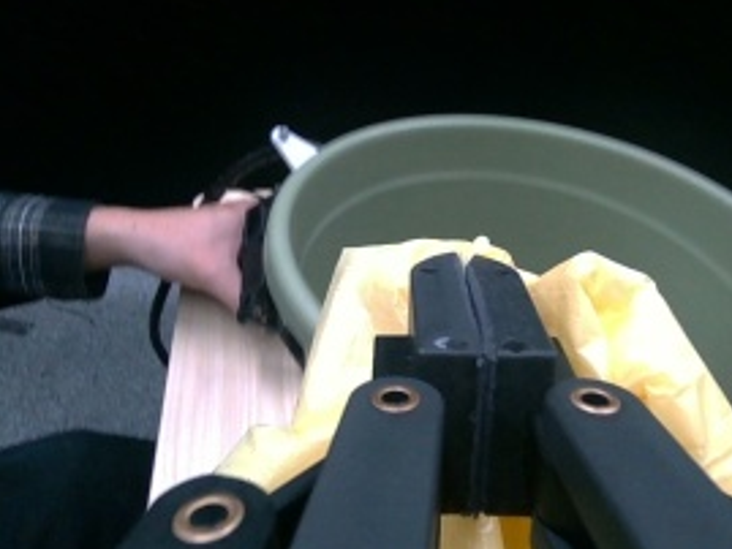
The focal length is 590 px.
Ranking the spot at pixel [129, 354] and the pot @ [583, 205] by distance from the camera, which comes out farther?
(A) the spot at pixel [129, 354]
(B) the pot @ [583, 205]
(A)
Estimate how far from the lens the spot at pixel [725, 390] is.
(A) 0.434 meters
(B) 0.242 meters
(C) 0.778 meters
(B)
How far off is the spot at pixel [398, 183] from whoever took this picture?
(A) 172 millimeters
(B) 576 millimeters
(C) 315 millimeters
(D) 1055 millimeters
(C)
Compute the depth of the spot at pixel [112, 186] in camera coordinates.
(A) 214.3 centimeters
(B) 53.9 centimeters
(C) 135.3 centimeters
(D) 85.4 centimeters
(C)
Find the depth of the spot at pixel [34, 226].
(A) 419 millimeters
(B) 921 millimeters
(A)
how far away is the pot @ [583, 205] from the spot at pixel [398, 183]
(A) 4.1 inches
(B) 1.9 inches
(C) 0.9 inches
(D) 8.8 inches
(A)
